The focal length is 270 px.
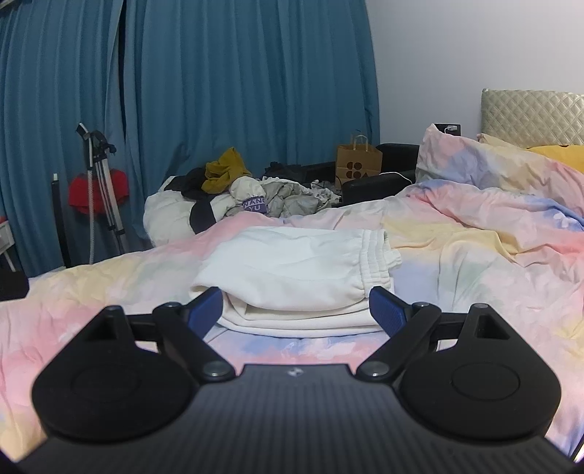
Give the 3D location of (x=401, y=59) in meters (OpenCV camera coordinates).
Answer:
(0.759, -1.212, 1.564)

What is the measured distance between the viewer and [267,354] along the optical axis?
34.9 cm

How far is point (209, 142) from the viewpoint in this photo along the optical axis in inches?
60.83

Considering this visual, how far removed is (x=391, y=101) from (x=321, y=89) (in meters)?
0.555

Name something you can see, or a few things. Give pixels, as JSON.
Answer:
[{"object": "garment", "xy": [292, 266]}, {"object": "quilted headboard", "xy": [529, 113]}]

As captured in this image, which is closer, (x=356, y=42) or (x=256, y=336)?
(x=256, y=336)

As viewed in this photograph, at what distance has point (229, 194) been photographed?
1239 millimetres

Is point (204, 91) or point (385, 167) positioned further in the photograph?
point (385, 167)

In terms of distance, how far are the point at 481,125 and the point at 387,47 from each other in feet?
3.405

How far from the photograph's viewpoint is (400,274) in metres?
0.493

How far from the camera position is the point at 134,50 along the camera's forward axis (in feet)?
3.879

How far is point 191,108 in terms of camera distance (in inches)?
57.07

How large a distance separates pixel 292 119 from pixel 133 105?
1.032 m

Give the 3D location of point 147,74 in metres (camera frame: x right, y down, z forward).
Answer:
(-0.894, -0.923, 1.262)

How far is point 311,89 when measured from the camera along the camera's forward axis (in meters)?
1.696

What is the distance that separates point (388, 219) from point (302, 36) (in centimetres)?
155.3

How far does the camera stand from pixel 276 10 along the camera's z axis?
4.614 ft

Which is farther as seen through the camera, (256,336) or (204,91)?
(204,91)
